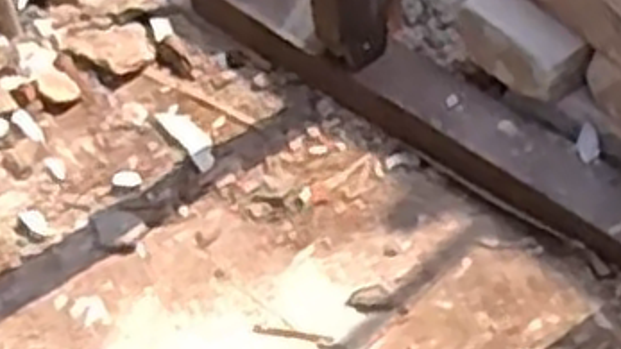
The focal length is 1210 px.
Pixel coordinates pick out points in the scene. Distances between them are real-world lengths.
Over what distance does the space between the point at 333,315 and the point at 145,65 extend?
1.890 feet

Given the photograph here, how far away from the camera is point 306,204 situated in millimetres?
1860

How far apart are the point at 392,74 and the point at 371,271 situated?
1.162ft

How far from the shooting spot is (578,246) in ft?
5.823

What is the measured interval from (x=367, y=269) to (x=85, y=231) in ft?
1.427

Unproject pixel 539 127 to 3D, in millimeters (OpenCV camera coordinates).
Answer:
(351, -71, 1851)

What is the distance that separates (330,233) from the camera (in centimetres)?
182.6

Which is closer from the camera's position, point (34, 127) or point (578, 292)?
point (578, 292)

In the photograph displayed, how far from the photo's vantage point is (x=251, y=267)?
1.803 metres

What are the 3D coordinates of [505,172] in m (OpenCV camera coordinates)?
(0.293, -0.003, 1.816)

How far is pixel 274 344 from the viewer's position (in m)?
1.710

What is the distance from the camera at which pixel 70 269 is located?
1.811 m

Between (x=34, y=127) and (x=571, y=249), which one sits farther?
(x=34, y=127)

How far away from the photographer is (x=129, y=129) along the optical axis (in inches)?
77.74

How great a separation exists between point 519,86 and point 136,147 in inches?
24.22

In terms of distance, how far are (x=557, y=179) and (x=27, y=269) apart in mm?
801

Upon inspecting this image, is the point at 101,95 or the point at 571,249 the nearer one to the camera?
the point at 571,249

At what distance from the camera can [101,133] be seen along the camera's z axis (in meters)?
1.970

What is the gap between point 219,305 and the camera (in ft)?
5.785

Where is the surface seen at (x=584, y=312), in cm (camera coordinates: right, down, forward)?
(38.9, 19.6, 171.1)

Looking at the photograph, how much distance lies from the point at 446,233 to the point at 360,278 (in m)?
0.151
